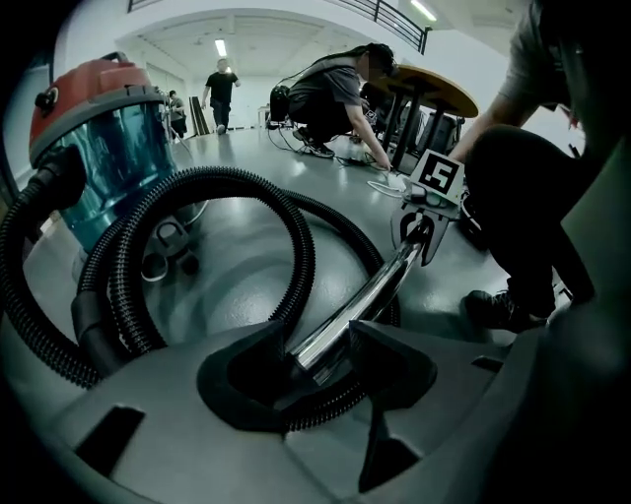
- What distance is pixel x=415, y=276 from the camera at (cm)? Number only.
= 33
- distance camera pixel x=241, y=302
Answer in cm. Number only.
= 24
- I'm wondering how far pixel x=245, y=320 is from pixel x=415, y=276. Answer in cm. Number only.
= 39
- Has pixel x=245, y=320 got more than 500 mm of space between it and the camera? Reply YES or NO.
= NO
